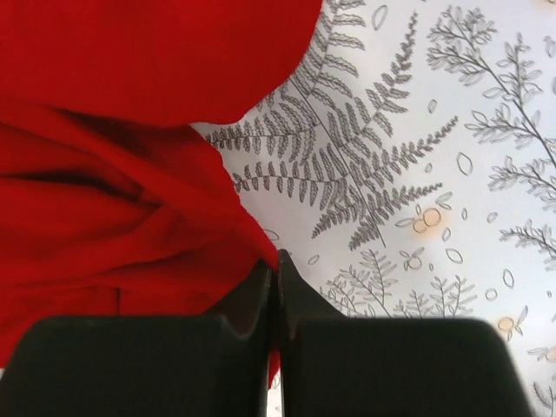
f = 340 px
the depth at pixel column 432, row 153? -> The depth is 14.3 centimeters.
Could you work out the distance between pixel column 432, row 153 and pixel column 508, row 180? -> Estimated: 3.7 centimeters.
I'm wondering how far pixel column 13, row 199 is from pixel column 161, row 137. -> I get 5.5 centimeters.
depth of pixel column 508, row 180 -> It's roughly 14.7 centimeters from the lens.
What's the depth to pixel column 161, row 137? -> I'd estimate 11.9 centimeters.
Checking: how far is pixel column 13, row 199 from my camera right now? -> About 11.6 centimeters.
Between pixel column 393, row 69 and pixel column 153, row 36, what's closest to the camera? -> Pixel column 153, row 36 is nearer the lens.
